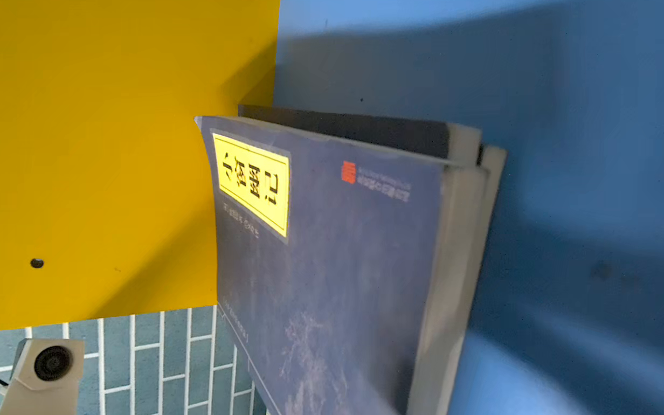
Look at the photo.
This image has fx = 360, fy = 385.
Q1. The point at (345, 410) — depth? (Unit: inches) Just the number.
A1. 4.5

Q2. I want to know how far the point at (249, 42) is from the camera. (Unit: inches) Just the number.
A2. 9.3

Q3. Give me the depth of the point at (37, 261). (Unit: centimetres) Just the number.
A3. 20.8

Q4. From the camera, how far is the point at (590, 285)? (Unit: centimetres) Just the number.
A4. 8.2

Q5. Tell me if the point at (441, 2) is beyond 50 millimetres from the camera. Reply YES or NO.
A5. YES

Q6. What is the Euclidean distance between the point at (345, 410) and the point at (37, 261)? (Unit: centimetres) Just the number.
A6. 19.4

